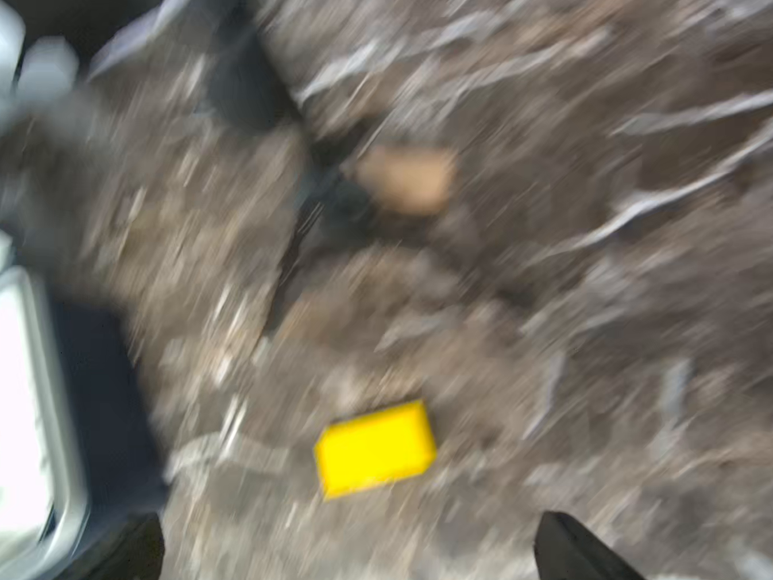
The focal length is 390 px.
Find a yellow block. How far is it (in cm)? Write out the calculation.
Location: (376, 449)
Edge pixels: (317, 465), (431, 433)
Size in pixels = sqrt((431 - 317)^2 + (465 - 433)^2) = 118 px
Physical size ≈ 6.6 cm
Distance from the camera = focal length * physical size / size in pixels = 390 * 6.6 / 118 = 21.8 cm
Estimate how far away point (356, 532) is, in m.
0.22
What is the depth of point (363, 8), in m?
0.30
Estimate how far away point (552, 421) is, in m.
0.20
